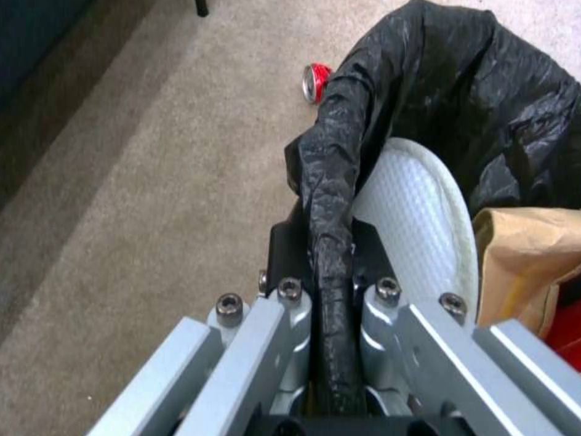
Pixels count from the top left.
depth order the spot at pixel (x=128, y=371) vs the spot at pixel (x=124, y=420) - farther: spot at pixel (x=128, y=371)
proximity winner the spot at pixel (x=372, y=130) vs the spot at pixel (x=196, y=56): spot at pixel (x=372, y=130)
the spot at pixel (x=325, y=298) depth estimate (cm): 10
depth at the spot at pixel (x=230, y=381) (cm): 6
distance camera to the spot at pixel (x=303, y=348) (cm): 9
